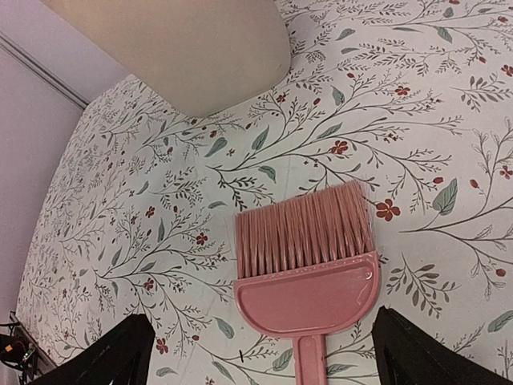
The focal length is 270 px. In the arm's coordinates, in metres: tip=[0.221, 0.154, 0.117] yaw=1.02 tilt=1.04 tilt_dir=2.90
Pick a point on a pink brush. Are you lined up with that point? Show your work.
Pink brush: pixel (309, 257)
Where the gripper would land, going straight down: (330, 327)
Error right in the picture ≈ -0.011 m
Error up in the picture ≈ 0.056 m
Picture right, in the arm's axes = (cos(yaw), sin(yaw)) = (cos(1.02), sin(1.02)) = (0.523, 0.852)
Picture up, in the arm's axes = (-sin(yaw), cos(yaw)) = (-0.852, 0.523)
Move = error right × picture right + error up × picture up = -0.011 × (0.523, 0.852) + 0.056 × (-0.852, 0.523) = (-0.053, 0.020) m
Goal = tip + move = (0.221, 0.154) + (-0.053, 0.020) = (0.168, 0.174) m
Length of the move = √((-0.053)² + 0.020²) = 0.057 m
Lined up (within 0.02 m)? 0.057 ≥ 0.02, so no
